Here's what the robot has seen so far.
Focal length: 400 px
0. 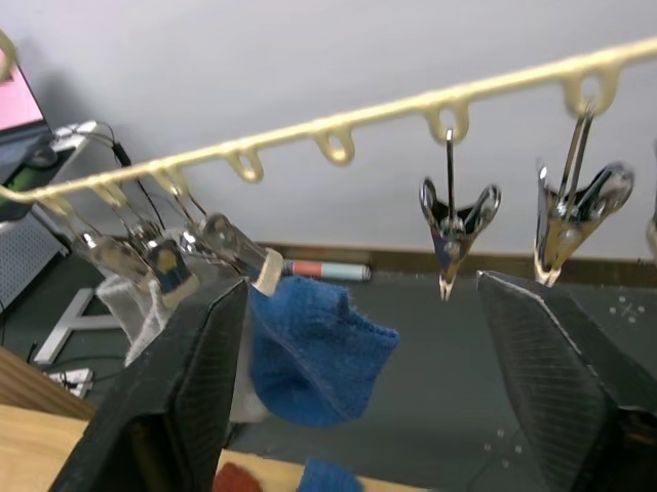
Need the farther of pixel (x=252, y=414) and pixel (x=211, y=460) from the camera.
That would be pixel (x=252, y=414).
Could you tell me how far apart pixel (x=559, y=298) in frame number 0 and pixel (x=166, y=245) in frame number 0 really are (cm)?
Around 16.3 centimetres.
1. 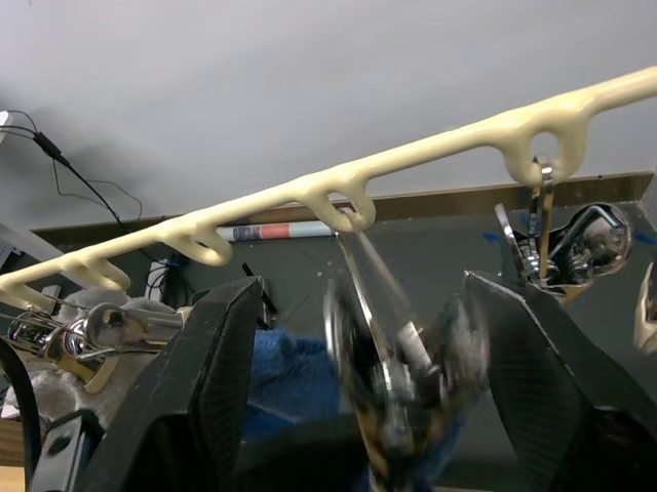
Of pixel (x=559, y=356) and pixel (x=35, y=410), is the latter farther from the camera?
Yes
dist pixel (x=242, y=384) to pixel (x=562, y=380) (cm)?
About 6.0 centimetres, straight-line.
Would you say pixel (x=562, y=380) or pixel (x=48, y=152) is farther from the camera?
That's pixel (x=48, y=152).
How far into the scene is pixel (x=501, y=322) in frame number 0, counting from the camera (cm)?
Around 9.0 centimetres.
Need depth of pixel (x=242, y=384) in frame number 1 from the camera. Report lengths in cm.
Looks like 8.4 centimetres.
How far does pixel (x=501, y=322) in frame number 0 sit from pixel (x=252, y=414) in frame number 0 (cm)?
roughly 26.3 centimetres
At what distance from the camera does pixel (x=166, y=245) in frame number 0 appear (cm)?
Estimated at 18.7 centimetres.
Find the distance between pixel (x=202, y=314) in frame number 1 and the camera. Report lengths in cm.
Depth: 8.0 centimetres.
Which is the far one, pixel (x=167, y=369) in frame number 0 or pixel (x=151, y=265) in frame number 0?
That's pixel (x=151, y=265) in frame number 0.
